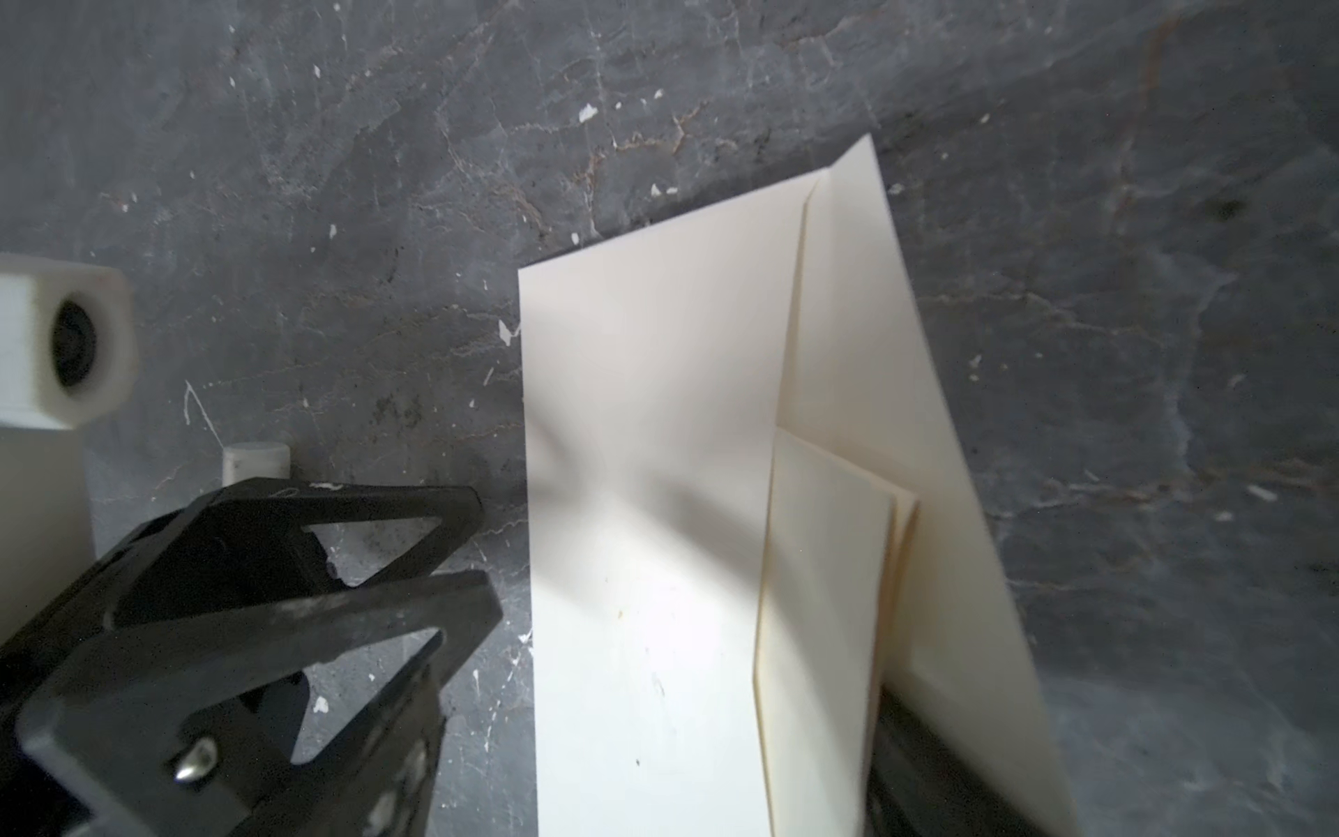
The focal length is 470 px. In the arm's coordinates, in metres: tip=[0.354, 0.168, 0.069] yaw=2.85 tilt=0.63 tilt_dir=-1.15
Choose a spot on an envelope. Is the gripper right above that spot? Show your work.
Envelope: at (764, 562)
Going straight down, the gripper lands at: (710, 595)
Offset right in the picture ≈ 0.016 m
Offset up in the picture ≈ 0.011 m
Picture right, in the arm's axes = (cos(yaw), sin(yaw)) = (cos(2.85), sin(2.85)) = (-0.958, 0.287)
Picture up, in the arm's axes = (-sin(yaw), cos(yaw)) = (-0.287, -0.958)
Move = offset right × picture right + offset up × picture up = 0.016 × (-0.958, 0.287) + 0.011 × (-0.287, -0.958) = (-0.018, -0.006) m
Goal = tip + move = (0.354, 0.168) + (-0.018, -0.006) = (0.336, 0.162) m
Distance to move = √((-0.018)² + (-0.006)²) = 0.019 m
Lined up (within 0.02 m)? 0.019 < 0.02, so yes
